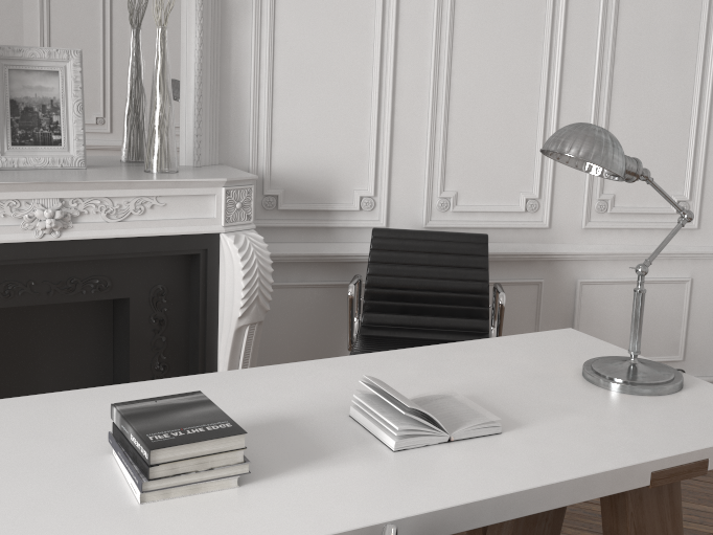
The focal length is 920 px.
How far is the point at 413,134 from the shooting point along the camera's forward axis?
155 inches

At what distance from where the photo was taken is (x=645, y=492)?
213cm

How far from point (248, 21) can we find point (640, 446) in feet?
7.83

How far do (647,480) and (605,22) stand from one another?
2560 mm

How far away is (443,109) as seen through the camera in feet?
12.8

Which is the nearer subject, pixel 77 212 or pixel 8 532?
pixel 8 532

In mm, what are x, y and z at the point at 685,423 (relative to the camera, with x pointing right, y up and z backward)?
(793, -375, -2214)

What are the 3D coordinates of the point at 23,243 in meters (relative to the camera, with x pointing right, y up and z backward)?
(-1.09, 0.08, -3.08)

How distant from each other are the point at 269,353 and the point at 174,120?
43.9 inches

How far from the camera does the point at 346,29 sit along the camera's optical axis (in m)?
3.77

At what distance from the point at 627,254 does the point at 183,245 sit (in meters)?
2.08

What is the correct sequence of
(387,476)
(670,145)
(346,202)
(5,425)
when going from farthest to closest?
1. (670,145)
2. (346,202)
3. (5,425)
4. (387,476)

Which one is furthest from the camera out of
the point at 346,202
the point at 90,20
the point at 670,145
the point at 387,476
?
the point at 670,145

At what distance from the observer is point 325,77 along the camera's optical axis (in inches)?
149

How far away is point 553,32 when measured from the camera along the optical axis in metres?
3.96

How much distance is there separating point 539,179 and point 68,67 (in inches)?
79.4

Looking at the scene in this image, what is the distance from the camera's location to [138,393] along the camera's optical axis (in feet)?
7.52

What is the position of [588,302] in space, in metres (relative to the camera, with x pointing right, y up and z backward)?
(1.07, -0.16, -4.25)

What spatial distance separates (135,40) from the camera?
11.4ft

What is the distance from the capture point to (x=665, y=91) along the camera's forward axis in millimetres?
4123

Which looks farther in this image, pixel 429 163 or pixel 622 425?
pixel 429 163

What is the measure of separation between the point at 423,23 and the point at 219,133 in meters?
0.97

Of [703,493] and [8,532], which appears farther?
[703,493]
